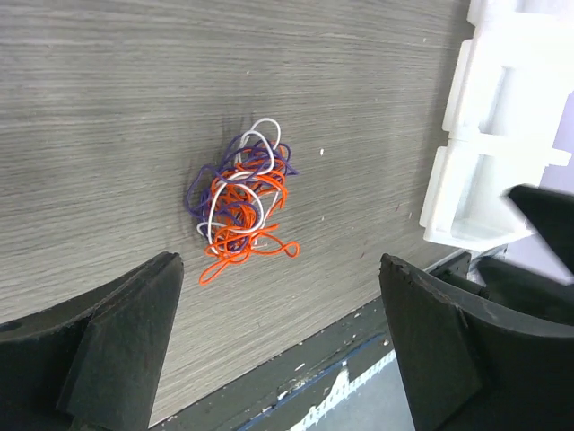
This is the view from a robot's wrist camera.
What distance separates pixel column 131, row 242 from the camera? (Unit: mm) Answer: Roughly 214 mm.
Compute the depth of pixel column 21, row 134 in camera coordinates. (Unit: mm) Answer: 165 mm.
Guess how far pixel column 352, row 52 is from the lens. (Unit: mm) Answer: Estimated at 290 mm.
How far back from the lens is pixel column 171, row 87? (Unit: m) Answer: Close to 0.204 m.
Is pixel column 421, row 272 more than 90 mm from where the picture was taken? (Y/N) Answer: Y
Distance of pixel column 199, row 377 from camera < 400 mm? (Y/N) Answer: Y
